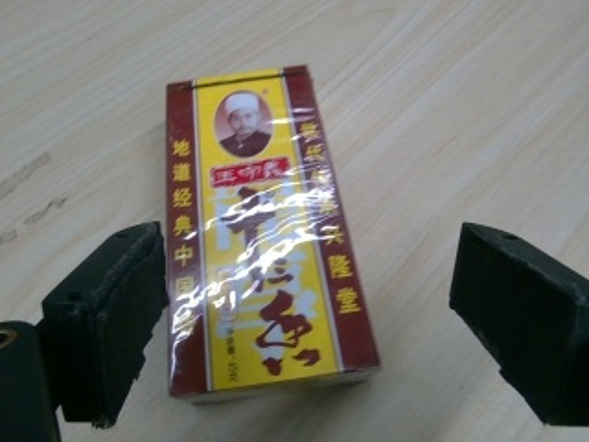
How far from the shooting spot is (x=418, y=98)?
7.39 inches

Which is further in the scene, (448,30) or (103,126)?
(448,30)

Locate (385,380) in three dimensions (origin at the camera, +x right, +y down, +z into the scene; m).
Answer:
(0.030, 0.052, 0.132)

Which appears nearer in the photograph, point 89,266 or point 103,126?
point 89,266

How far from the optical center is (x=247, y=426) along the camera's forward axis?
0.13 metres

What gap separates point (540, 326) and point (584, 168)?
0.418ft

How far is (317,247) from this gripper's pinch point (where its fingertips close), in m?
0.01

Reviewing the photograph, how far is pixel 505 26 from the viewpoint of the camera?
0.21m

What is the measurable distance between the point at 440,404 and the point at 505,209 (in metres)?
0.08

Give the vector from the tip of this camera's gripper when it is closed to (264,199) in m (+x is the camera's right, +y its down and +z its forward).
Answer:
(-0.014, -0.015, 0.021)

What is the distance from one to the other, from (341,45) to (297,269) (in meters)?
0.14

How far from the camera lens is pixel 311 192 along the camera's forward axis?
0.445ft

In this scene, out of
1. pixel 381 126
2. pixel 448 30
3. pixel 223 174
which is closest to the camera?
pixel 223 174

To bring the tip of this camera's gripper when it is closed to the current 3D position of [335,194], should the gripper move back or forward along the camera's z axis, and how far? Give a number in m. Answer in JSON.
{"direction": "forward", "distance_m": 0.022}

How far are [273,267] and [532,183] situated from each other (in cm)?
11.4

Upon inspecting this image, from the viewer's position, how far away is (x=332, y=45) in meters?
0.21

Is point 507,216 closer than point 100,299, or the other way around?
point 100,299

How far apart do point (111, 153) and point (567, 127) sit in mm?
202

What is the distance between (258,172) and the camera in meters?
0.14

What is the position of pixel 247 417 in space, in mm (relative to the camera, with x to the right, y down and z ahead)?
(-15, 63, 127)

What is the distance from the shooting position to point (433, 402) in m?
0.13

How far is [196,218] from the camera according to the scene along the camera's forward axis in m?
0.13

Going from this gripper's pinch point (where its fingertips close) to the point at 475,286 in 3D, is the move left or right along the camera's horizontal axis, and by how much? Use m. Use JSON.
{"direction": "right", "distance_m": 0.036}

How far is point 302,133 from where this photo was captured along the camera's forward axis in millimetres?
146

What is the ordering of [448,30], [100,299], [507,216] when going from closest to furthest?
[100,299]
[507,216]
[448,30]

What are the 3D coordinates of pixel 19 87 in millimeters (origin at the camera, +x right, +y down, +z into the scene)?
(-142, -69, 198)
